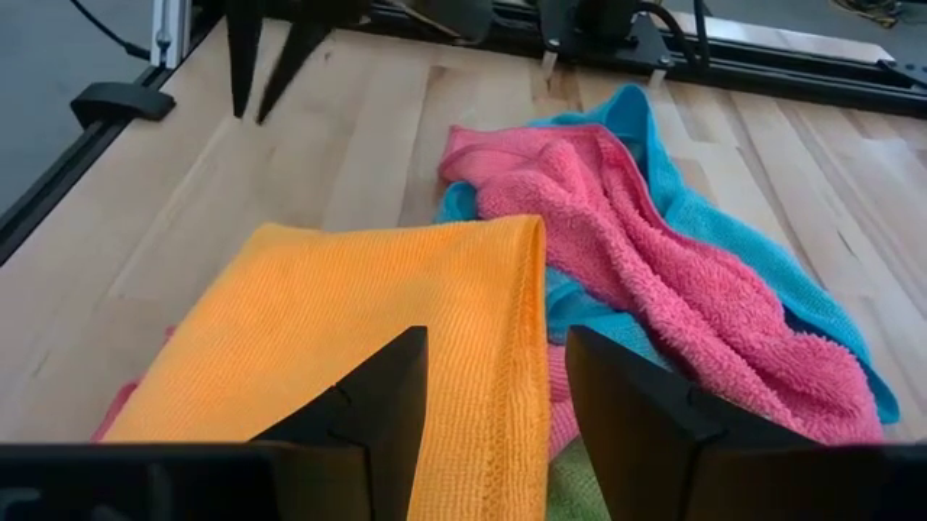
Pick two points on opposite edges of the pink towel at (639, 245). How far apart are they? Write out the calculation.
Real size ≈ 26.9 cm
Edge pixels: (490, 132), (880, 427)
Apparent size = √((880 - 490)² + (427 - 132)²) = 489 px
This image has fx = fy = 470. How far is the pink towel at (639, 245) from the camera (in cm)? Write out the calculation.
Depth = focal length · real size / apparent size = 470 · 26.9 / 489 = 25.9 cm
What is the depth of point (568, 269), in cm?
24.3
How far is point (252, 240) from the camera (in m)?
0.243
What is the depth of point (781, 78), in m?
0.468
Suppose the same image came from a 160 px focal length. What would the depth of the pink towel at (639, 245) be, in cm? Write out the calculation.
Depth = focal length · real size / apparent size = 160 · 26.9 / 489 = 8.8 cm
